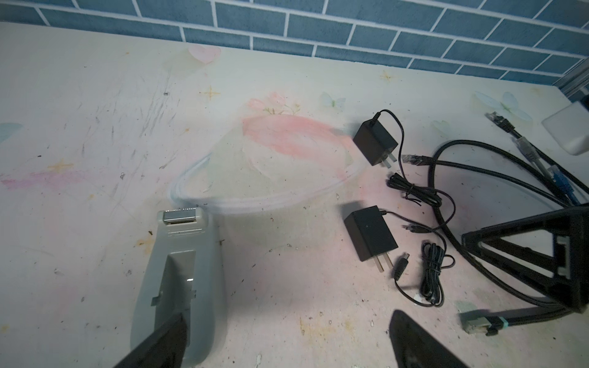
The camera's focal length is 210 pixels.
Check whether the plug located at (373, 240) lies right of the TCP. Yes
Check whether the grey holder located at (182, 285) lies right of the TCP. No
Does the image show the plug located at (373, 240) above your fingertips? Yes
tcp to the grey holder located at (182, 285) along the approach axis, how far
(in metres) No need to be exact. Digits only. 0.06
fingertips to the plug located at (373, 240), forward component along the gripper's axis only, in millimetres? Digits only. 114
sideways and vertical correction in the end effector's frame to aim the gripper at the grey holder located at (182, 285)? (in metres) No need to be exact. left by 0.08; down by 0.05
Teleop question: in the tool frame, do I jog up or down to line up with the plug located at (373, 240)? down
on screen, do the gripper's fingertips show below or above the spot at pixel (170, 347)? Above
